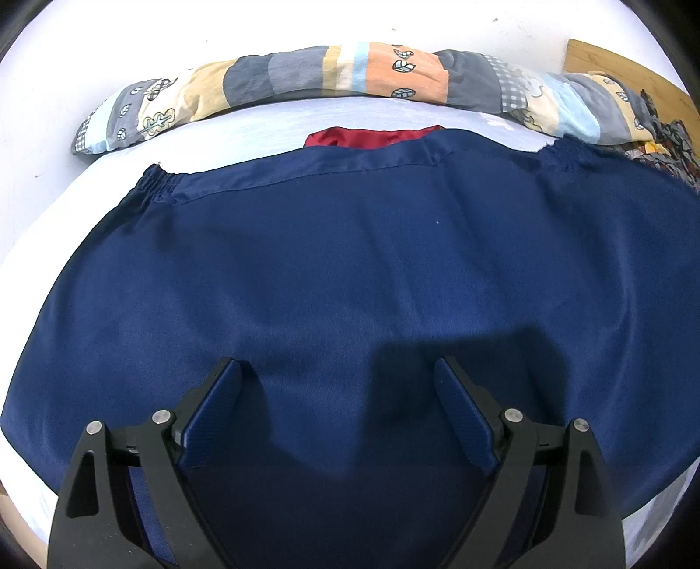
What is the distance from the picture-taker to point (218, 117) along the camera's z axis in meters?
0.48

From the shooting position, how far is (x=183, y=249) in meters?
0.16

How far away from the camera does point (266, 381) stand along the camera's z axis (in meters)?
0.12

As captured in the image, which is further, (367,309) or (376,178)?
(376,178)

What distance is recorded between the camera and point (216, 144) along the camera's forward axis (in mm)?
367

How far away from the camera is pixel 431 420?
106mm

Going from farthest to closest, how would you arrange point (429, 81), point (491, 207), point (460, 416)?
point (429, 81) → point (491, 207) → point (460, 416)

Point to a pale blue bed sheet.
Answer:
(262, 127)

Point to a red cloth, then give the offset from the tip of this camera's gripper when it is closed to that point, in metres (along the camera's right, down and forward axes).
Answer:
(372, 136), offset (0.037, -0.196, 0.125)

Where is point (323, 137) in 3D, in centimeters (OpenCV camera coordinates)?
(-1.5, -15.6, 25.0)

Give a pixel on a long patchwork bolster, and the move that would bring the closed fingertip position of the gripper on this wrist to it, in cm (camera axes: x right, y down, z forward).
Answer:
[341,74], offset (0.8, -46.1, 28.5)

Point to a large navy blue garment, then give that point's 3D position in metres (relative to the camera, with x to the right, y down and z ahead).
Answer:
[341, 272], at (0.002, -0.009, 0.150)

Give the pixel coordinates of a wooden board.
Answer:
(613, 57)

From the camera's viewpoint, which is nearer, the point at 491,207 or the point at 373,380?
the point at 373,380

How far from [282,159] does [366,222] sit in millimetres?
122

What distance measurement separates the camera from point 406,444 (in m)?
0.10

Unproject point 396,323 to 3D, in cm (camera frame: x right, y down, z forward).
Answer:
(2.9, 1.8, 13.3)

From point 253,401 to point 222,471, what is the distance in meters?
0.04

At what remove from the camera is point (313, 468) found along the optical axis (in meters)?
0.10

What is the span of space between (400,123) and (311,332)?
0.38 metres

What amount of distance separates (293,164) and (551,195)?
9.07 inches

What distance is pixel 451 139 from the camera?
0.688 feet
